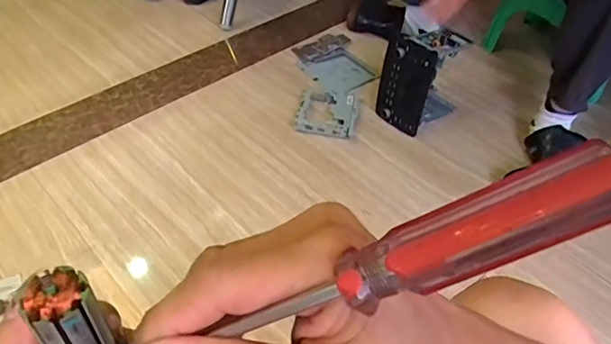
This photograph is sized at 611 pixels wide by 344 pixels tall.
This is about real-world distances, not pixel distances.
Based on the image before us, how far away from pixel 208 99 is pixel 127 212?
1.160 ft

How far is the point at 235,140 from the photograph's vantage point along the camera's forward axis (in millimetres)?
1132

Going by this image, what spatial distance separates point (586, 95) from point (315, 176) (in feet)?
1.760

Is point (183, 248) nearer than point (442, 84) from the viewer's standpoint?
Yes

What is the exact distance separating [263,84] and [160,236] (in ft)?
1.593

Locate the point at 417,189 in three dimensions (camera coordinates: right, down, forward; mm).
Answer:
(228, 36, 1039)

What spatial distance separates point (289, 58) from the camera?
4.388 ft

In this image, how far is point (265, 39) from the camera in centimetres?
139.5

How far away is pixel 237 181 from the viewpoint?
1054 mm

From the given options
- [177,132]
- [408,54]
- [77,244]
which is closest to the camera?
[77,244]

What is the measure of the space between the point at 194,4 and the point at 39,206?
2.518 ft

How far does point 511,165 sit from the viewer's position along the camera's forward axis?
1046mm

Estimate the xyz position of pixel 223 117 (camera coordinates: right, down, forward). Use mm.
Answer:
(-188, -125, 1175)

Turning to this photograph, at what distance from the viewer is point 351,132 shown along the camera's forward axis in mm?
1133

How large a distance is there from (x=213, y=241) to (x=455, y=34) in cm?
66.2

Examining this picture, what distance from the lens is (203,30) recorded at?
4.582 ft

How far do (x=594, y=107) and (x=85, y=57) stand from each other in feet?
4.049

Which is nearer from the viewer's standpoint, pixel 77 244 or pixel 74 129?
pixel 77 244

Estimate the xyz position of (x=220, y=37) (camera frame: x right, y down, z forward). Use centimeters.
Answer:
(-23.1, -36.5, 138.4)

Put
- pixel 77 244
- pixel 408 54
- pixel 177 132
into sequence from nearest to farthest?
pixel 77 244 → pixel 408 54 → pixel 177 132

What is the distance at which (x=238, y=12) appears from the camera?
1436 millimetres

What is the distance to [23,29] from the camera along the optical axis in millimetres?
1402

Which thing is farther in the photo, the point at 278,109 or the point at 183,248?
the point at 278,109
